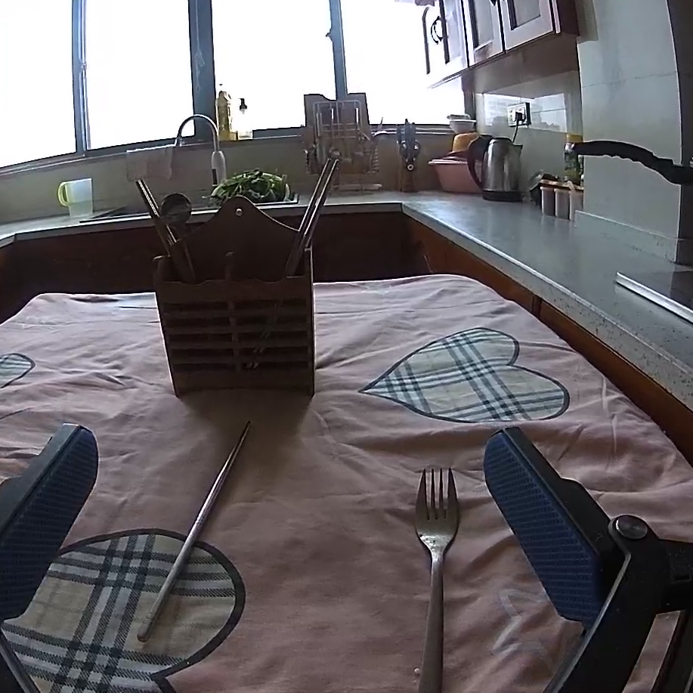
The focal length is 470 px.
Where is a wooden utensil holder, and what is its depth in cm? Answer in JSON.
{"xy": [230, 332], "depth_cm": 42.9}
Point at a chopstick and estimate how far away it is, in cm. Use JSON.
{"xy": [204, 513], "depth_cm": 27.7}
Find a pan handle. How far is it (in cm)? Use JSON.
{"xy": [595, 148], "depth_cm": 52.5}
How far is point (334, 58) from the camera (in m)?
2.022
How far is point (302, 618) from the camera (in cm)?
19.9
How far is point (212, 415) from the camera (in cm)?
40.4
